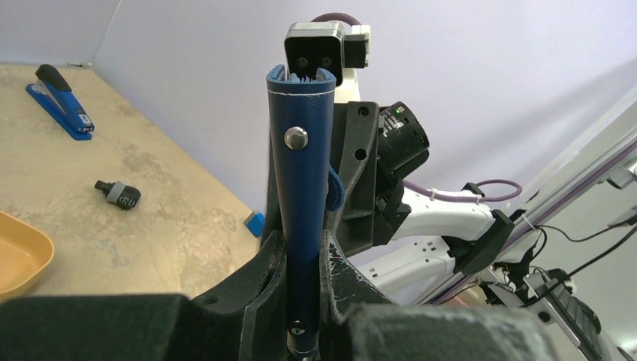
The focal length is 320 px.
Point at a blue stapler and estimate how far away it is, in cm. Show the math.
Position in the image: (49, 90)
Opposite edges: (35, 73), (90, 132)
Apparent span = sqrt((90 - 35)**2 + (132 - 73)**2) = 81 px
Actual span ~ 14.4 cm
Depth = focal length * actual span / apparent span = 320 * 14.4 / 81 = 56.9 cm
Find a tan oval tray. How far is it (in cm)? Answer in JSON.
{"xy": [27, 250], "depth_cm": 39.8}
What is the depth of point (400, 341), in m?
0.031
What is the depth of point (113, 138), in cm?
66.6
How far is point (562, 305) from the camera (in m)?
0.614
